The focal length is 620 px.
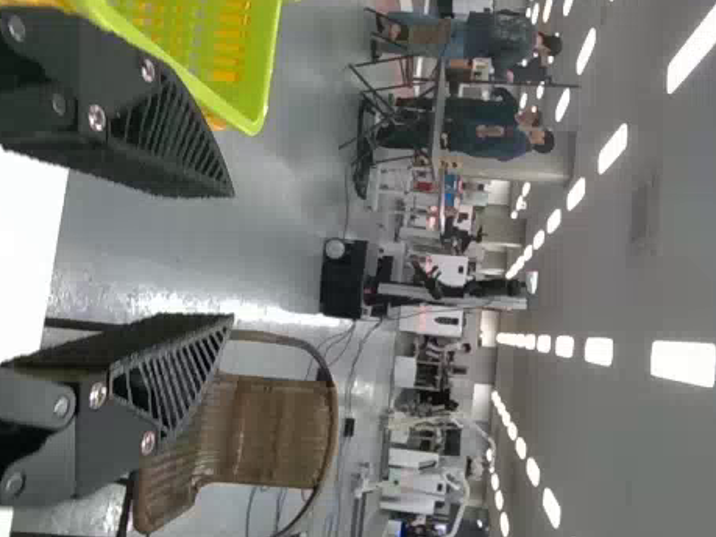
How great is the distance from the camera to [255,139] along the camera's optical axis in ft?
10.047

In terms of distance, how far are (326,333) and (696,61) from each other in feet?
11.474

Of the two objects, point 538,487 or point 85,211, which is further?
point 538,487

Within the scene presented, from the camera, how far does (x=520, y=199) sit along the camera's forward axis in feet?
26.783

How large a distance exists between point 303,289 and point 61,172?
356.7 cm

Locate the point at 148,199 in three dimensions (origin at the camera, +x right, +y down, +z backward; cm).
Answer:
(-70.3, -23.7, -215.4)

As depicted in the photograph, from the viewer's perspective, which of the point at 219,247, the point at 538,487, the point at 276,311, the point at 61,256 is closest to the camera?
the point at 61,256

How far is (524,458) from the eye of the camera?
27.818 feet

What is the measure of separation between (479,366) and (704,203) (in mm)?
4991

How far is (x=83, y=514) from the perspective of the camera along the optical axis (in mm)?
1959

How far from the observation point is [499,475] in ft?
28.380

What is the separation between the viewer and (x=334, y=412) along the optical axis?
190.1 cm

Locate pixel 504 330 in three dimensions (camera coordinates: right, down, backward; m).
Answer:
(2.074, 0.873, -8.569)

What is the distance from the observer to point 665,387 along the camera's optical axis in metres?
4.477

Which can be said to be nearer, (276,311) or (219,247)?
(219,247)

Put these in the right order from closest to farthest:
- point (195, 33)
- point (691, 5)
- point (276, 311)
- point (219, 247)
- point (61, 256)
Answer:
point (195, 33), point (61, 256), point (219, 247), point (276, 311), point (691, 5)

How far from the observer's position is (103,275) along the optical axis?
194.6 centimetres

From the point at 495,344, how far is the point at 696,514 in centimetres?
489.4

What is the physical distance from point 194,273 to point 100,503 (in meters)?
0.892

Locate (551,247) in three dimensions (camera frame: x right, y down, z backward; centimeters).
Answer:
(278.3, -30.3, -863.2)

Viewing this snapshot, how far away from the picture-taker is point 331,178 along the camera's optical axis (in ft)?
15.192

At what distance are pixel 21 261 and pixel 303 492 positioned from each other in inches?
176.36

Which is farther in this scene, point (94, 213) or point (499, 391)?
point (499, 391)
